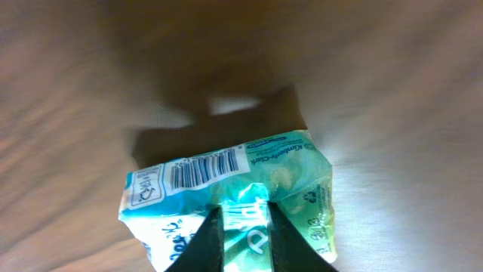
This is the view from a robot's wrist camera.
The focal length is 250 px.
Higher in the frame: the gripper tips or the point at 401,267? The gripper tips
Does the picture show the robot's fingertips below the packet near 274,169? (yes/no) Yes
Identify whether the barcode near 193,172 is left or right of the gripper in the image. left
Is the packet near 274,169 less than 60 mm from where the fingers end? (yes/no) Yes
